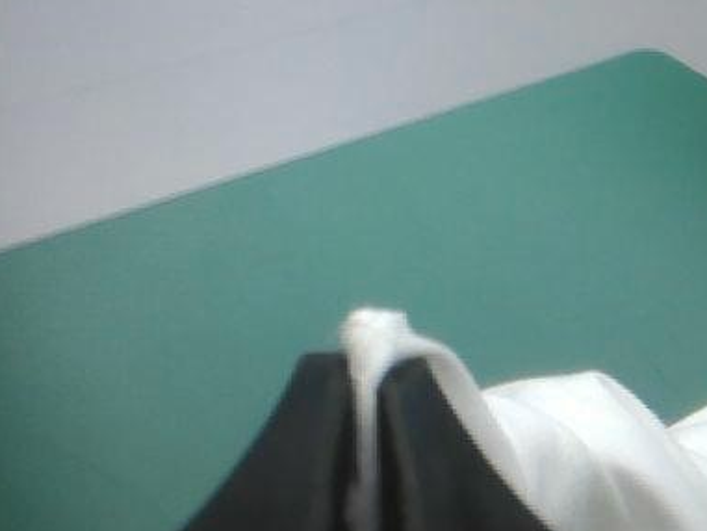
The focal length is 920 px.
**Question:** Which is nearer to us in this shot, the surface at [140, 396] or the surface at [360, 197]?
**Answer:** The surface at [140, 396]

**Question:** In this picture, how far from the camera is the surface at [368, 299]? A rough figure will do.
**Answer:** 760 millimetres

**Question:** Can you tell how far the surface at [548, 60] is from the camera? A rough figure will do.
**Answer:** 2670 millimetres

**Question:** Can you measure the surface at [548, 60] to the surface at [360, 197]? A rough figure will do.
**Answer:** 1968 millimetres

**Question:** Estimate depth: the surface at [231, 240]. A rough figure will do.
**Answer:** 822 millimetres

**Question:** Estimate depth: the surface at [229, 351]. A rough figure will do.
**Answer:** 721 millimetres

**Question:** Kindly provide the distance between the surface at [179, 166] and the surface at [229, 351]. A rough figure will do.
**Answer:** 1627 millimetres

